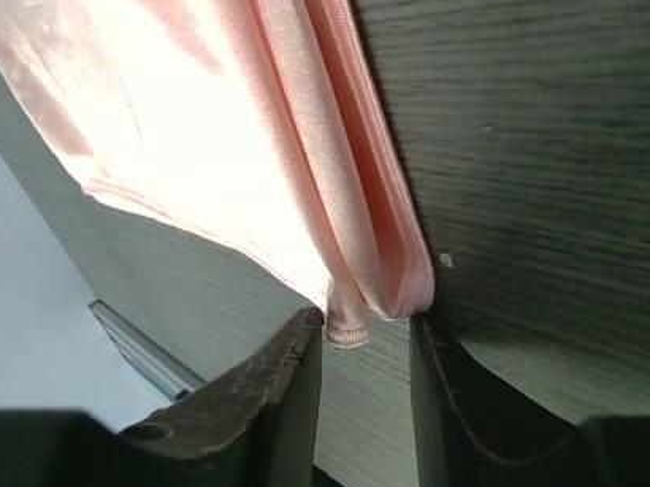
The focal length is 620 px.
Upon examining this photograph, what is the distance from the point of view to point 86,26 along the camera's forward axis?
19.1 centimetres

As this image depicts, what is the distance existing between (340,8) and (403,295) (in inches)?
2.35

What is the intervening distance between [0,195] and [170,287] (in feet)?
1.129

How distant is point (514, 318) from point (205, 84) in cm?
9.1

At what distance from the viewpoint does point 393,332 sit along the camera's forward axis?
0.165 meters

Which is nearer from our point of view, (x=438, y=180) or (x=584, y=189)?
(x=584, y=189)

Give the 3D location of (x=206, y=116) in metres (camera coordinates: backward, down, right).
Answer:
(-0.162, -0.032, -0.030)

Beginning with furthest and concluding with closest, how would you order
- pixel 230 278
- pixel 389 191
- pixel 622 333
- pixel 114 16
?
1. pixel 230 278
2. pixel 114 16
3. pixel 389 191
4. pixel 622 333

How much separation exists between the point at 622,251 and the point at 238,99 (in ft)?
0.286

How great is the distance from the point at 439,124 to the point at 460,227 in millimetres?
22

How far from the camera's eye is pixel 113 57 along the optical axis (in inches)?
7.44

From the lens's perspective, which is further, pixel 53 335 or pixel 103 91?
pixel 53 335

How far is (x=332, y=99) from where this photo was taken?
0.117 metres

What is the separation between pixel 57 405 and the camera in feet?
2.190

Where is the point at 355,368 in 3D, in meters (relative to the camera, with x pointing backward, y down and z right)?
(-0.201, 0.041, 0.010)

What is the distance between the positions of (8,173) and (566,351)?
0.595 meters

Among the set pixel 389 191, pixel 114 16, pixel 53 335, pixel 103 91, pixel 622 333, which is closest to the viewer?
pixel 622 333

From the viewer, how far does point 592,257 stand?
9.6cm

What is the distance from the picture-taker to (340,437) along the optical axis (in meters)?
0.262

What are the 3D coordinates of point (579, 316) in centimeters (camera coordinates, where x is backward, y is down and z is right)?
(-10.6, 1.3, 4.5)

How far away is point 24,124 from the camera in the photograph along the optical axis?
0.388 metres

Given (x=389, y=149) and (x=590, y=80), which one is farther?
(x=389, y=149)

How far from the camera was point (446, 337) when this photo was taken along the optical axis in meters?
0.123
